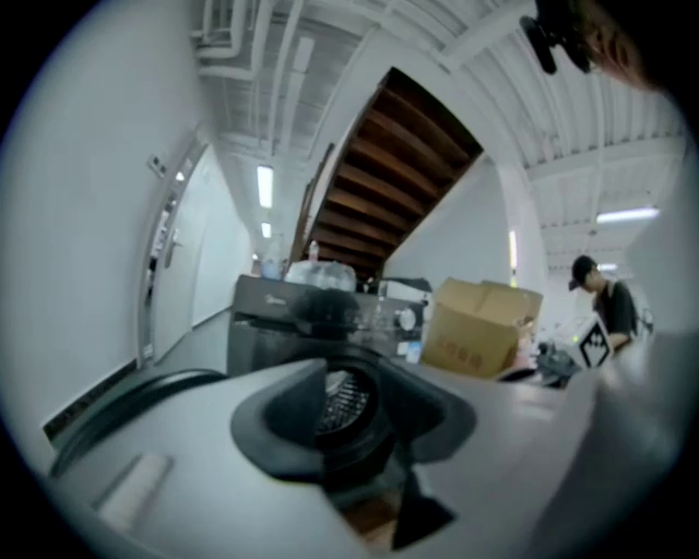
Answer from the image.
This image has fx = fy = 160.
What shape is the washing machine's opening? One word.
Round
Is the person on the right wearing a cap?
Yes, the person on the right is wearing a dark cap.
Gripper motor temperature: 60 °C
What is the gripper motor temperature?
60 °C
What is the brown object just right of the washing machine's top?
An open cardboard box
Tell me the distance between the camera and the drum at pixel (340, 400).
Close to 0.50 m.
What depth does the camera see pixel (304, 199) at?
Roughly 2.08 m from the viewpoint.
